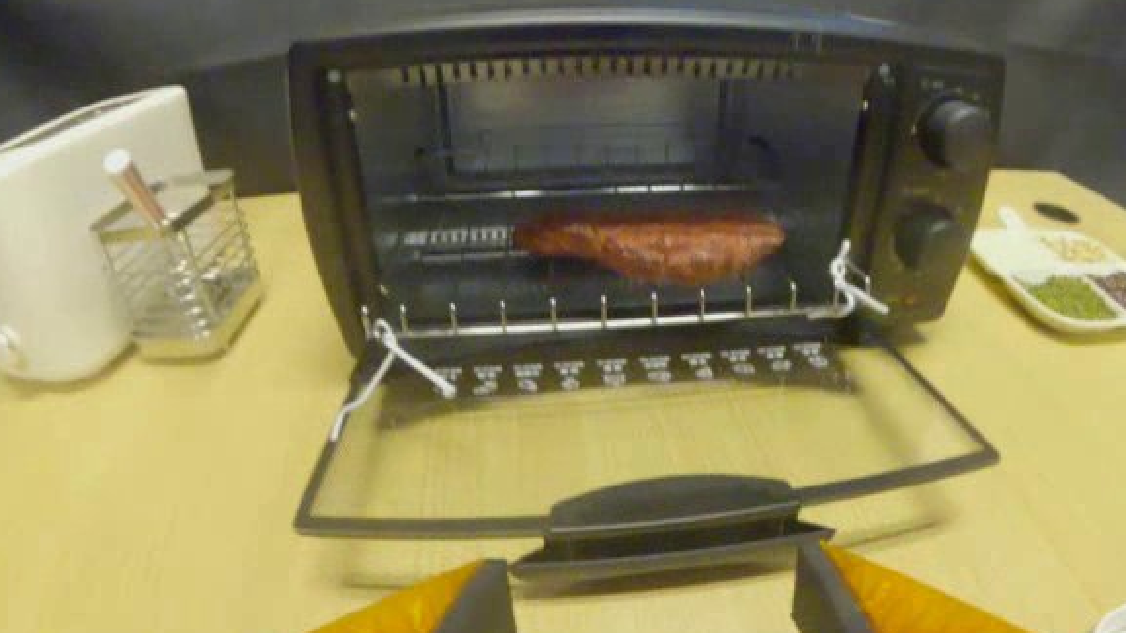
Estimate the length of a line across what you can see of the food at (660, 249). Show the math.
True span: about 13.4 cm
Edge pixels: (526, 253), (779, 247)
Span in the image = sqrt((779 - 526)^2 + (253 - 247)^2) = 253 px
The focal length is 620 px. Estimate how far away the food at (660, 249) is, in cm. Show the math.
Depth = focal length * true span / span in the image = 620 * 13.4 / 253 = 32.8 cm
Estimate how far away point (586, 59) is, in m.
0.25
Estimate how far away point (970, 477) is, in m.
0.26
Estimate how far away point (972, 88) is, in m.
0.28
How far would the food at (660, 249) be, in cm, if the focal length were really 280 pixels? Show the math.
Depth = focal length * true span / span in the image = 280 * 13.4 / 253 = 14.8 cm
